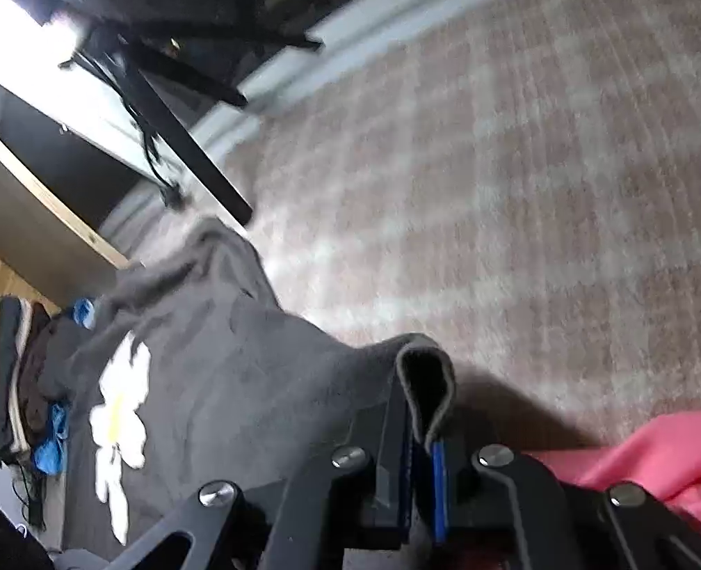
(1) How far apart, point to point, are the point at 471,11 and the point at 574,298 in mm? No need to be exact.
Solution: 207
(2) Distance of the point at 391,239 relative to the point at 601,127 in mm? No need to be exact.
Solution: 104
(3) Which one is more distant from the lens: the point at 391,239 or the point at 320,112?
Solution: point at 320,112
